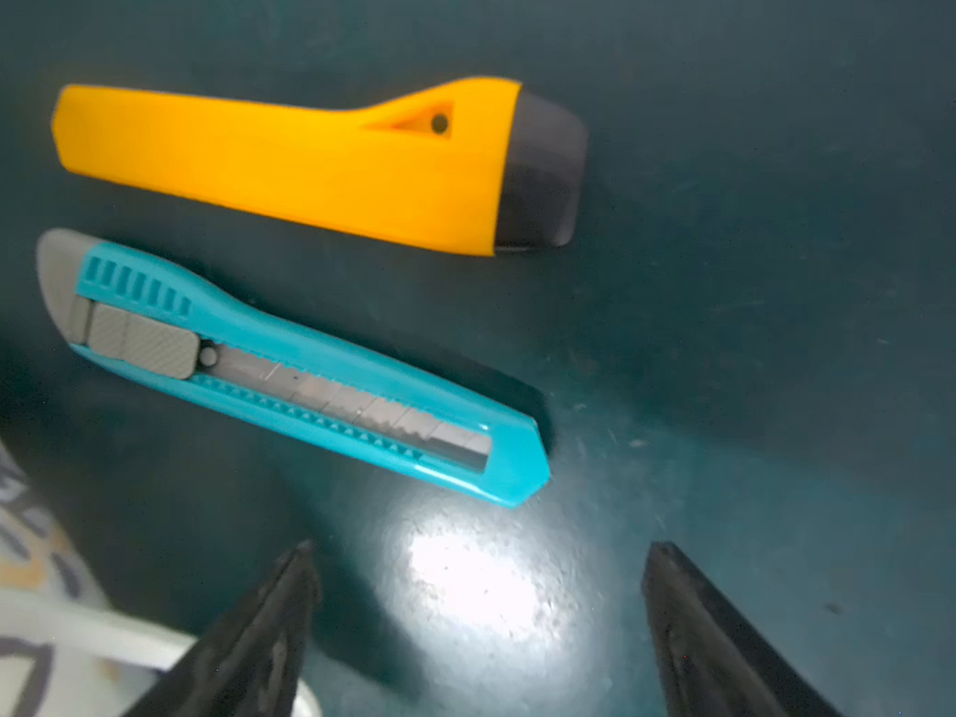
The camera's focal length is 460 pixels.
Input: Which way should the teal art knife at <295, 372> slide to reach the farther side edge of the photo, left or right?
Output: Right.
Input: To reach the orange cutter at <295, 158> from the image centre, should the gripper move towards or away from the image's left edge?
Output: Towards.
